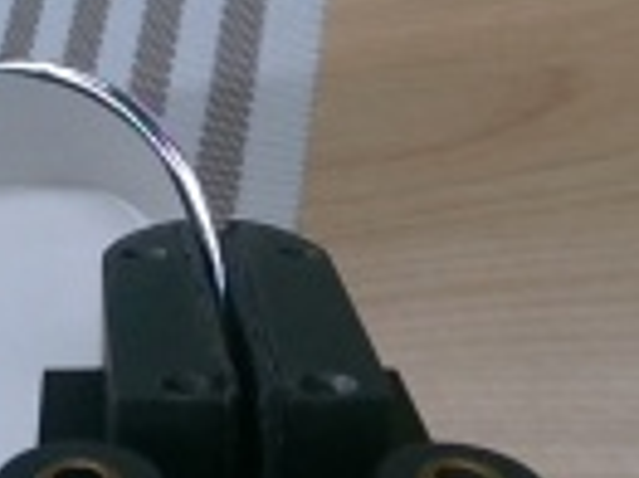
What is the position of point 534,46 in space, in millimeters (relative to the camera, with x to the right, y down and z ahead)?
(39, -36, 212)

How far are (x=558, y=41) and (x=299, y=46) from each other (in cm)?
5.4

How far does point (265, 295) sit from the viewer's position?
0.091m

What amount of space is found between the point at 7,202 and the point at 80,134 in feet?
0.073

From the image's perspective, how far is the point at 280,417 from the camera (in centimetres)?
7.5

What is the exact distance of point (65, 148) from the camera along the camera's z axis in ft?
0.427

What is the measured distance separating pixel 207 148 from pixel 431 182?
5.2cm

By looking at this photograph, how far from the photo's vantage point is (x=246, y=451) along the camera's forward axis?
0.270ft

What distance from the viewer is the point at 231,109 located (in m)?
0.234

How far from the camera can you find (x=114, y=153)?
123 mm

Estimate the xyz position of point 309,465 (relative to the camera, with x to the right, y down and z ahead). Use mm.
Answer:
(-1, 16, 76)

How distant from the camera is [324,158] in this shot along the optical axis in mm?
219

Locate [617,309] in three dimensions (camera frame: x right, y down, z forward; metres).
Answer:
(0.047, 0.012, 0.184)

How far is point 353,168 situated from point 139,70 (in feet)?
0.216

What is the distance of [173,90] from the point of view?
0.800ft

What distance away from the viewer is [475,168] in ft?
0.674
